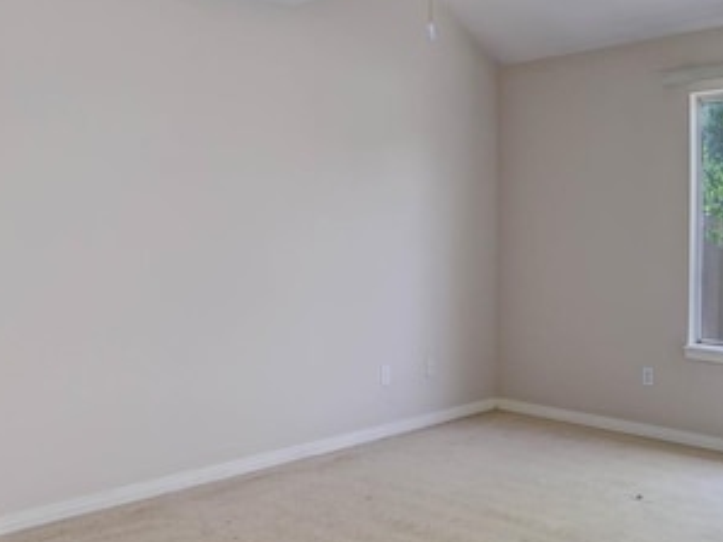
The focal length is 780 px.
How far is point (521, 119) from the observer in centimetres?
543

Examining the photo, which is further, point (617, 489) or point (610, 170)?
point (610, 170)

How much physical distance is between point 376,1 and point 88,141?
6.68ft

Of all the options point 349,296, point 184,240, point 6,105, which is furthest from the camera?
point 349,296

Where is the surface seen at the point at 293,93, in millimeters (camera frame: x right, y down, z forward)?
(-365, -991, 4333)

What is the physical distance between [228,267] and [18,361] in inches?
42.6

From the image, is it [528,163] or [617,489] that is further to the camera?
[528,163]

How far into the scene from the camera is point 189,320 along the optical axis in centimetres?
397

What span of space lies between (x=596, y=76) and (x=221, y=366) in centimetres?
297

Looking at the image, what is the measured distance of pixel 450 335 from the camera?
17.4 ft

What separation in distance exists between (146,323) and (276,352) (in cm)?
78

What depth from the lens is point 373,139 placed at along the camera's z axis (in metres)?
4.77

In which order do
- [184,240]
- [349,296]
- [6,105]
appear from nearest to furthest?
[6,105] → [184,240] → [349,296]

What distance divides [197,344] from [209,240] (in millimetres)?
520

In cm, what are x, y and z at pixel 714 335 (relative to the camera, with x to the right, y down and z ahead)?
(214, 38, 459)

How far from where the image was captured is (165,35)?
380cm

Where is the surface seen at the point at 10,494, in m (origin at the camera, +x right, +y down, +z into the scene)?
(-1.43, 0.91, 3.44)

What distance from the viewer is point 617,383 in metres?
4.94

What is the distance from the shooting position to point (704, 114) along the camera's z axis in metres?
4.56

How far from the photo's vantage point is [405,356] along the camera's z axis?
5.00 meters

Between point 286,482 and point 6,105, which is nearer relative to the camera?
point 6,105

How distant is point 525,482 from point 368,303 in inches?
56.5

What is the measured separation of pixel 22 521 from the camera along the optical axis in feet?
11.3
